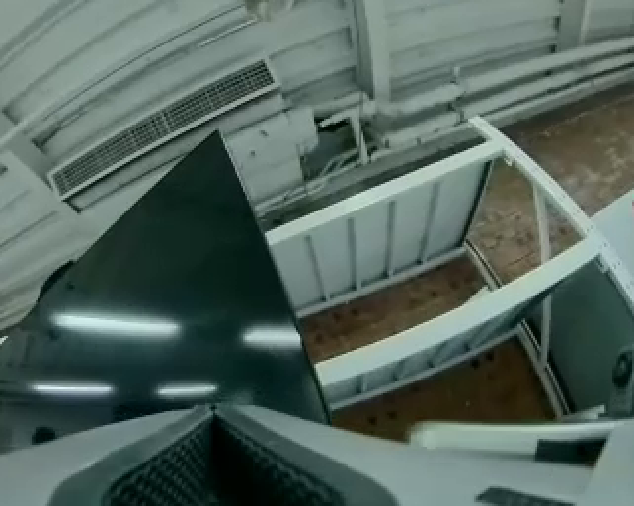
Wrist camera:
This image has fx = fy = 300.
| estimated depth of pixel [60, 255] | 170 cm |
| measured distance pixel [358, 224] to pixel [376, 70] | 98 cm |
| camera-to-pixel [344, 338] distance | 134 cm |
